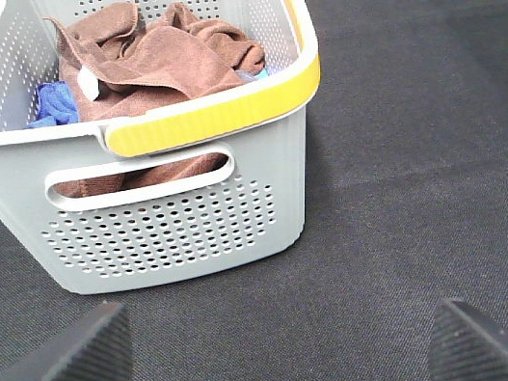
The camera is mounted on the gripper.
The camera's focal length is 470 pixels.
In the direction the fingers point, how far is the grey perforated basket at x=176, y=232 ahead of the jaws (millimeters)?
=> about 239 mm
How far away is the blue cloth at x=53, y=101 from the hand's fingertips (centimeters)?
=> about 45 cm
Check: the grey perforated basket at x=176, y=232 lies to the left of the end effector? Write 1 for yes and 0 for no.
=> 1
